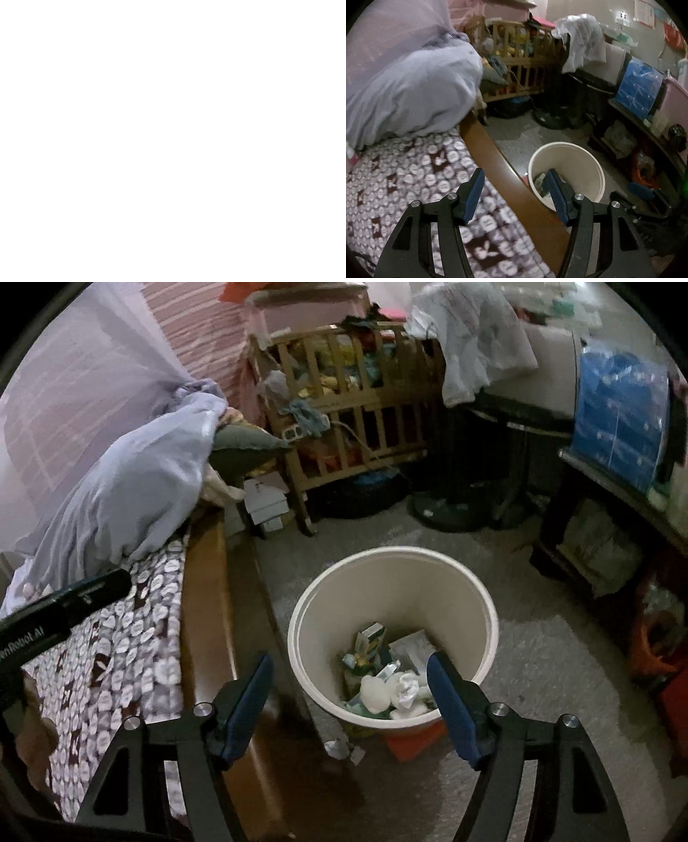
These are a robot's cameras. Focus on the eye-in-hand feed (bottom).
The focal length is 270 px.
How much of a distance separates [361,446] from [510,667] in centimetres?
92.3

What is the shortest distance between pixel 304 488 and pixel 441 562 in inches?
30.22

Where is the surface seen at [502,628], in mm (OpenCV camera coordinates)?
(447, 115, 662)

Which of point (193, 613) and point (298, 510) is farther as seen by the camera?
point (298, 510)

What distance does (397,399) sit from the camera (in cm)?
83.5

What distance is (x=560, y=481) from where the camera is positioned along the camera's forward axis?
561 mm

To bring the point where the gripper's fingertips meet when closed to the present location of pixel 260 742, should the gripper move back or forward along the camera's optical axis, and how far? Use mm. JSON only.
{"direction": "forward", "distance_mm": 45}

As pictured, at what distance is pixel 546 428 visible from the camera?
1.718 ft

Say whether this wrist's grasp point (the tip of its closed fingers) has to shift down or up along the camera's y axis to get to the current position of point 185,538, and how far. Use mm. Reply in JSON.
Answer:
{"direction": "up", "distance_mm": 122}

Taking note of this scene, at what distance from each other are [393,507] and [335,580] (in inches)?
33.95

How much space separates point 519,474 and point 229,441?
3.523 ft

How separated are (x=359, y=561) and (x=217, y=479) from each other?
0.28m

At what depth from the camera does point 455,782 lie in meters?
0.43

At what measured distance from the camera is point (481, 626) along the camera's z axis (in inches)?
12.11

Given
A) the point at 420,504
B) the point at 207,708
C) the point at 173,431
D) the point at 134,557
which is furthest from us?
the point at 420,504

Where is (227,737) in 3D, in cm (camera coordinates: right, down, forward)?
(-3.6, 4.5, 6.5)

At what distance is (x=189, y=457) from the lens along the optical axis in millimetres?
333

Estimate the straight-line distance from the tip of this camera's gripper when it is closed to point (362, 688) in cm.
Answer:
31.7

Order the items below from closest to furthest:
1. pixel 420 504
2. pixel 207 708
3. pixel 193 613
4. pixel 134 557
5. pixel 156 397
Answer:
pixel 207 708, pixel 193 613, pixel 134 557, pixel 156 397, pixel 420 504

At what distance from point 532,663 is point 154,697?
78.5 centimetres

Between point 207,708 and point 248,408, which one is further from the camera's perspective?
point 248,408

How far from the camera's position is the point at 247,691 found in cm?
8.5

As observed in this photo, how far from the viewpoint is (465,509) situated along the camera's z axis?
1.00 meters

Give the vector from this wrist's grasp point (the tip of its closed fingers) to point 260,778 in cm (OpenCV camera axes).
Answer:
(-6.3, 10.0, 1.8)

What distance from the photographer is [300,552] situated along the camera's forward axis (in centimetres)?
104.3

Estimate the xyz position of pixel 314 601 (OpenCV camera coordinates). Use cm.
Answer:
(-4.6, 2.1, 38.2)

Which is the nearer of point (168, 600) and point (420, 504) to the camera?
point (168, 600)
